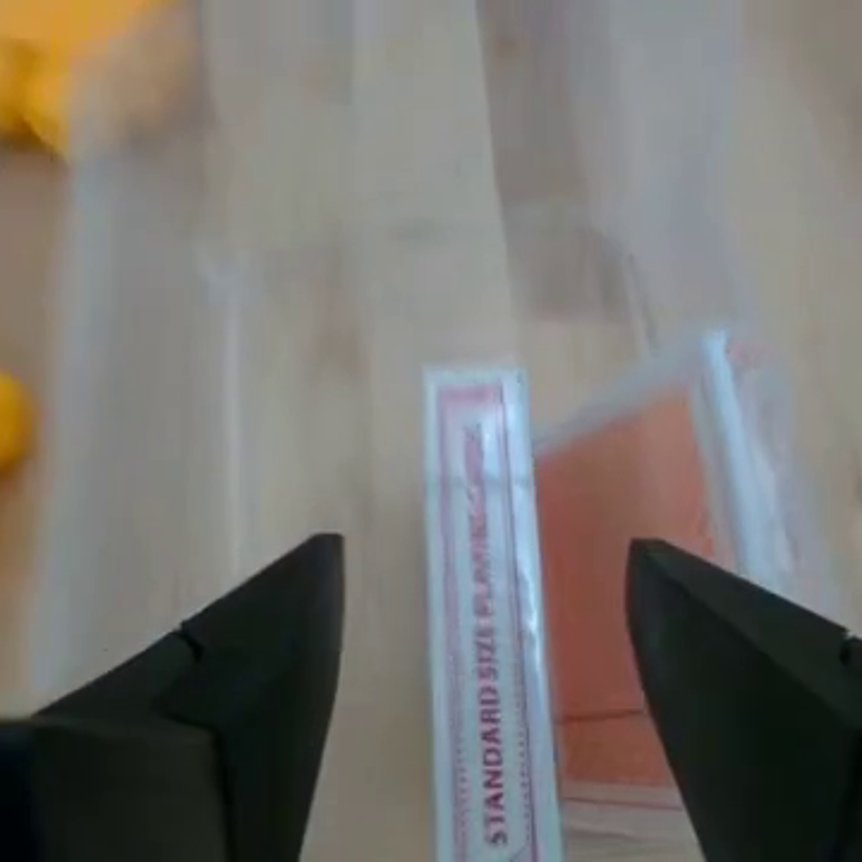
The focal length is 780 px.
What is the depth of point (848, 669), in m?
0.067
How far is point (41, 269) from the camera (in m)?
0.246
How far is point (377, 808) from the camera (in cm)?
18.6
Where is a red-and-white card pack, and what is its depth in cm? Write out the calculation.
Location: (482, 628)
Edges: (430, 618), (543, 612)
Size in pixels = √((543 − 430)² + (618 − 612)²) = 113 px
True size ≈ 1.9 cm
Depth = focal length × true size / size in pixels = 780 × 1.9 / 113 = 13.1 cm
